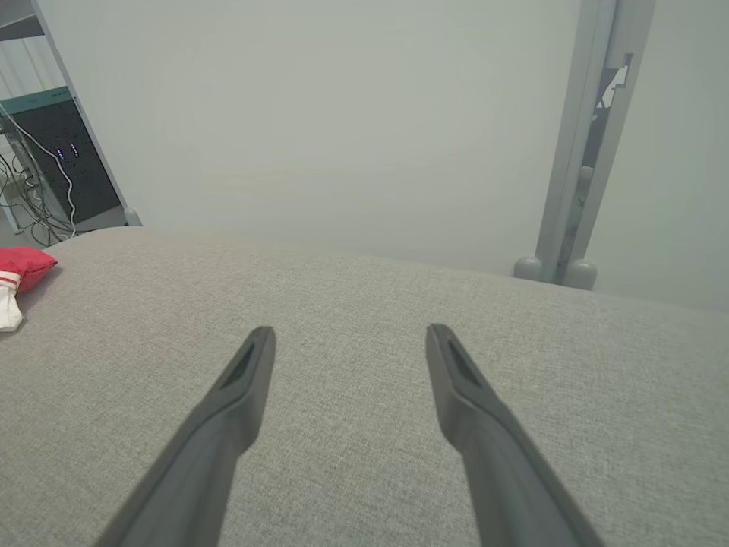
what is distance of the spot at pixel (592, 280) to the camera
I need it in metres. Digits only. 0.571
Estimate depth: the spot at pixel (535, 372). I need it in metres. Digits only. 0.220
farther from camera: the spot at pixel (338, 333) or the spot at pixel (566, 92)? spot at pixel (566, 92)
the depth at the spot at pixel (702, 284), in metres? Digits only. 0.508
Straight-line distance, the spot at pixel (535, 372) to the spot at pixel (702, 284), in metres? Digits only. 0.456
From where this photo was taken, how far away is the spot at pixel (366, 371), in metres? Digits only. 0.226
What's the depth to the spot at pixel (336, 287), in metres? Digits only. 0.322
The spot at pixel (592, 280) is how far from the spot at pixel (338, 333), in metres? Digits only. 0.474
